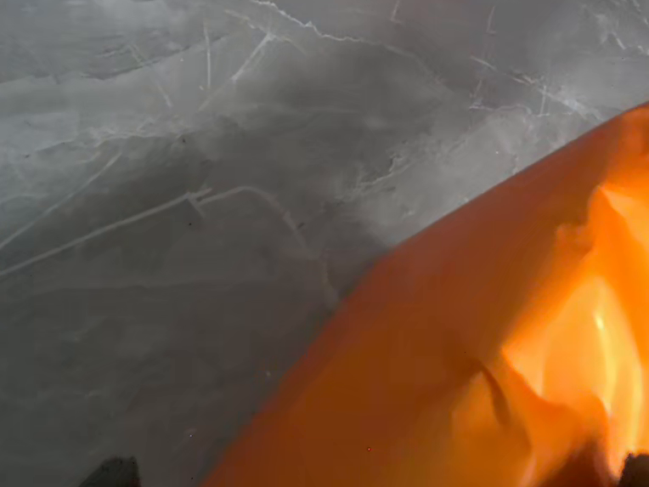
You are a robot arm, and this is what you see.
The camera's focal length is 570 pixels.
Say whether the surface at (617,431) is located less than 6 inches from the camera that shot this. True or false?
True.
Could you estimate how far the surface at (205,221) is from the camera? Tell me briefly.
The surface at (205,221) is at a depth of 8.3 inches.
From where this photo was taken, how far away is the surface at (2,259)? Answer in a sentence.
In camera coordinates, the surface at (2,259) has a depth of 7.4 inches.
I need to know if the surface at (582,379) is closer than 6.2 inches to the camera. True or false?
True.
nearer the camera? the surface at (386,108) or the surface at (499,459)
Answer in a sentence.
Comparing how far the surface at (386,108) and the surface at (499,459) are from the camera, the nearer is the surface at (499,459).
